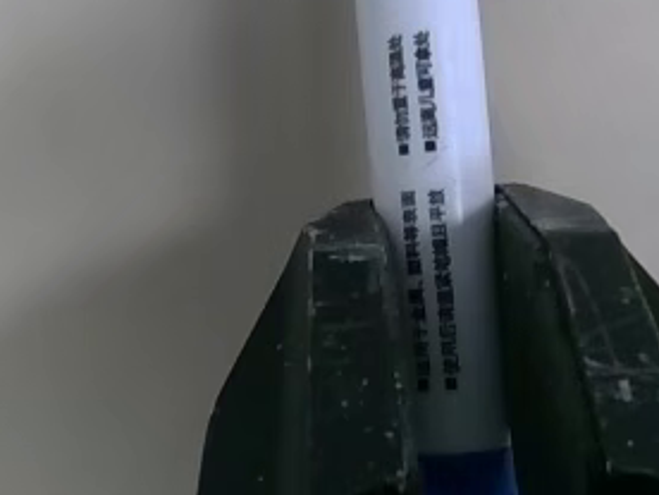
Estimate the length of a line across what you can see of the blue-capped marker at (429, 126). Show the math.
Physical size: about 1.2 cm
Opposite edges: (369, 132), (488, 122)
Size in the image = sqrt((488 - 369)^2 + (132 - 122)^2) = 119 px
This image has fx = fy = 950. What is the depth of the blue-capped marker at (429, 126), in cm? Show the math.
Depth = focal length * physical size / size in the image = 950 * 1.2 / 119 = 9.6 cm
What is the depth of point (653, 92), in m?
0.12
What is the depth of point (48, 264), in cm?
12.8
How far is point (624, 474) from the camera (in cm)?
6.1
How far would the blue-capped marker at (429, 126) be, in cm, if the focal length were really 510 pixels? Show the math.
Depth = focal length * physical size / size in the image = 510 * 1.2 / 119 = 5.1 cm
